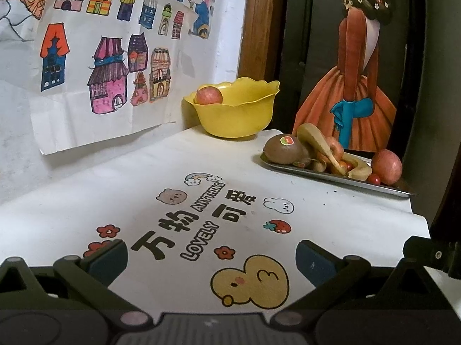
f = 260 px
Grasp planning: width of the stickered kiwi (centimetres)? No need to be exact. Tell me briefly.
Maybe 7 centimetres.

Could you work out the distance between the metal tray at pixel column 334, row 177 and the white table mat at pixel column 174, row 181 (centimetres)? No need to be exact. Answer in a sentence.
It comes to 25 centimetres.

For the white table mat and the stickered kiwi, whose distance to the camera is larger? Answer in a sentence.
That would be the stickered kiwi.

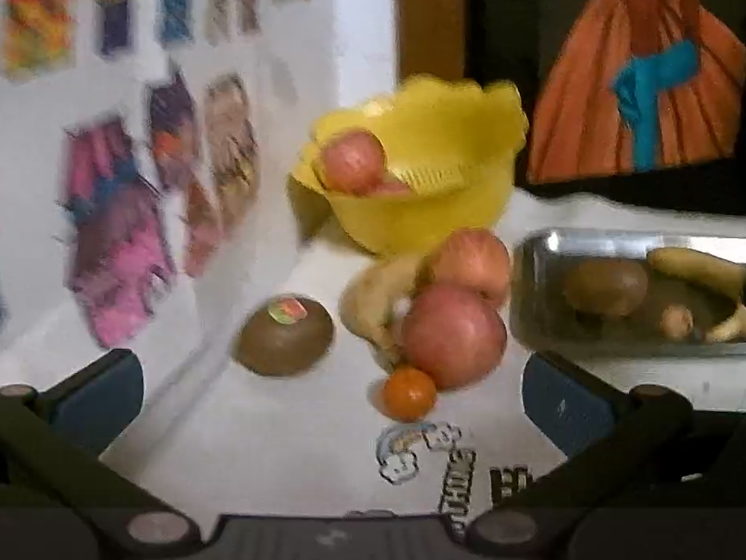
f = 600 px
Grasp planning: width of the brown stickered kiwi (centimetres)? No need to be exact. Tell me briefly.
Maybe 6 centimetres.

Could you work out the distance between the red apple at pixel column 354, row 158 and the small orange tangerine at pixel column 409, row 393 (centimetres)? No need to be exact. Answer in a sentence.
It comes to 24 centimetres.

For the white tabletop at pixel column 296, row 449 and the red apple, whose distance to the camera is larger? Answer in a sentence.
That would be the red apple.

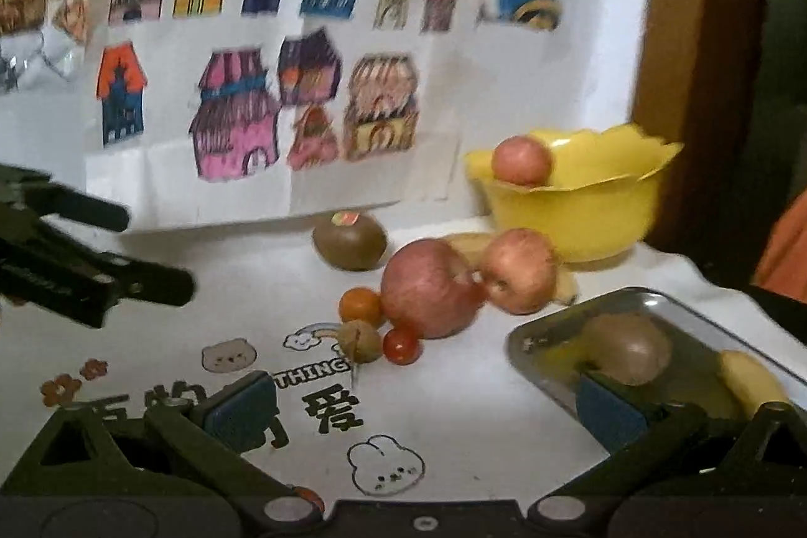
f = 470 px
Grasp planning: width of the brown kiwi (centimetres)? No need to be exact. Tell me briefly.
Maybe 7 centimetres.

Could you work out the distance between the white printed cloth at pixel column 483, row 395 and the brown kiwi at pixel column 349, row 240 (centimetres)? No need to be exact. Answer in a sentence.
It comes to 17 centimetres.

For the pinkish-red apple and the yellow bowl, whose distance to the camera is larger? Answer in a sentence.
That would be the pinkish-red apple.

